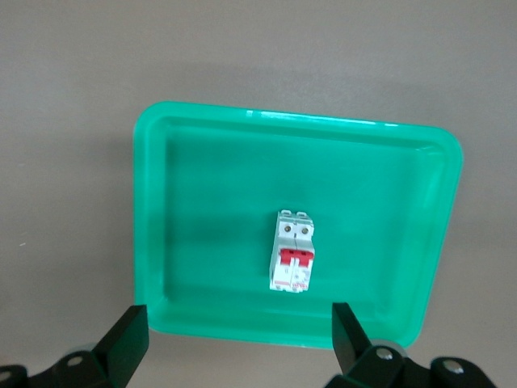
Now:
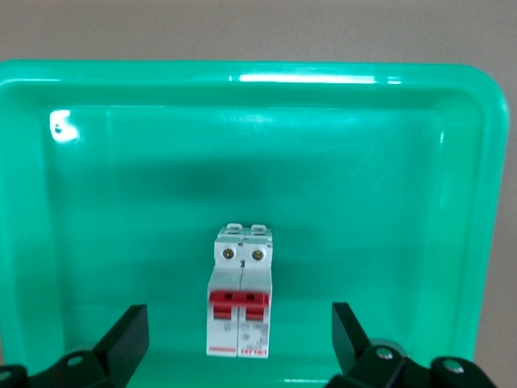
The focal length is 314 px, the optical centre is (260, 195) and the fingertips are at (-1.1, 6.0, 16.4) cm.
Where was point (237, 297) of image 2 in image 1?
[296, 253]
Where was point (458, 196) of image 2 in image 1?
[428, 204]
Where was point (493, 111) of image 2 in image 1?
[453, 156]
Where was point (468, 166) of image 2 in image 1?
[435, 187]
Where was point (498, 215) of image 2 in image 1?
[453, 218]
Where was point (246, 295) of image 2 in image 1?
[301, 253]
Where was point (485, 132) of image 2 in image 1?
[447, 169]
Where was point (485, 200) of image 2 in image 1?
[443, 209]
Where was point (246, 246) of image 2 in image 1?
[298, 225]
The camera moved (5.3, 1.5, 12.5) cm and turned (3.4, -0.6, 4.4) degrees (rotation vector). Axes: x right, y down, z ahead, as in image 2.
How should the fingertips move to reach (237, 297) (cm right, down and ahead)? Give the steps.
Match in image 1: (296, 253)
Lens distortion: small
Corrected for the turn = (296, 253) rotated by (-3.4, 0.6, -4.4) degrees = (305, 269)
Parallax in x = 305 - 237 = 68 px
Pixels from centre = 305 - 260 = 45 px
Depth = (focal length * move right - pixels from centre * move ahead) / parallax = (314 * 5.3 - 45 * 12.5) / 68 = (1664.2 - 562.5) / 68 = 1101.7 / 68 = 16.2 cm
Right of the camera = (x - centre x) * depth / focal length = (237 - 260) * 16.2 / 314 = -1.2 cm
Down from the camera = (y - centre y) * depth / focal length = (297 - 195) * 16.2 / 314 = 5.3 cm
Offset = (right, down, depth) - fingertips = (-1.2, 5.3, 16.2) - (-1.1, 6.0, 16.4) = (-0.1, -0.7, -0.2) cm
Would closing now pinch that exact spot? yes
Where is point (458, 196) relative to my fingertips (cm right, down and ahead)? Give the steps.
Match in image 1: (428, 204)
Lens distortion: small
Corrected for the turn = (428, 204) rotated by (-3.4, 0.6, -4.4) degrees = (434, 210)
Parallax in x = 434 - 458 = -24 px
Pixels from centre = 434 - 260 = 174 px
Depth = (focal length * move right - pixels from centre * move ahead) / parallax = (314 * 5.3 - 174 * 12.5) / (-24) = (1664.2 - 2175) / (-24) = -510.8 / (-24) = 21.3 cm
Right of the camera: about 13.6 cm
Down from the camera: about 0.0 cm
Offset = (right, down, depth) - fingertips = (13.6, 0.0, 21.3) - (-1.1, 6.0, 16.4) = (14.7, -6.0, 4.9) cm
Would closing now pinch that exact spot? no
